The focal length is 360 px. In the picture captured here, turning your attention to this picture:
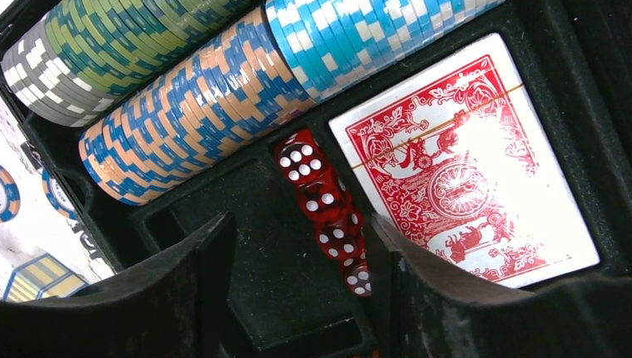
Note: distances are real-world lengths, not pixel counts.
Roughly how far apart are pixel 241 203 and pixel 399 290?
0.359 ft

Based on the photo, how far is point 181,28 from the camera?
0.126 metres

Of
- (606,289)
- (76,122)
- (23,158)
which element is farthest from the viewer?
(23,158)

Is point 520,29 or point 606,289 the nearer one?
point 606,289

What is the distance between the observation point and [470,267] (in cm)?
14.1

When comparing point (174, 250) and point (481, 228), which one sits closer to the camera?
point (174, 250)

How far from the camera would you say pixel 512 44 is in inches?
4.61

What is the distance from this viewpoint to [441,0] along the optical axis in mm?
102

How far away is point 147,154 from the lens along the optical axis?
0.133 meters

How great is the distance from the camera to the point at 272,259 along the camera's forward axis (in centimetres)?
18.1

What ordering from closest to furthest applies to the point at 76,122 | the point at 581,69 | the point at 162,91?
the point at 581,69
the point at 162,91
the point at 76,122

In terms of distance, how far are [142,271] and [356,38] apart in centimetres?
8.6

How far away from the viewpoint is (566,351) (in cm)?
3.3

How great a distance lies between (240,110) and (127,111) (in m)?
0.047

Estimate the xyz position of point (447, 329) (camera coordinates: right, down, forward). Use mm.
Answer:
(19, 22, 54)

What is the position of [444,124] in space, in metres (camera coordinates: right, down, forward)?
(0.045, -0.019, 0.128)

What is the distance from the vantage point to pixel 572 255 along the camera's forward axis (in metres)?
0.131

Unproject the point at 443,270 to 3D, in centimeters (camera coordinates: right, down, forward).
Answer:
(3.0, 2.1, 8.6)

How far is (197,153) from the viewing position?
134 millimetres

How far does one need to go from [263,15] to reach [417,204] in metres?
0.086

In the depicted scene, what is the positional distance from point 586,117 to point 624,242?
0.049 metres

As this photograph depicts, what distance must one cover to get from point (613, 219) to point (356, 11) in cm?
10.9
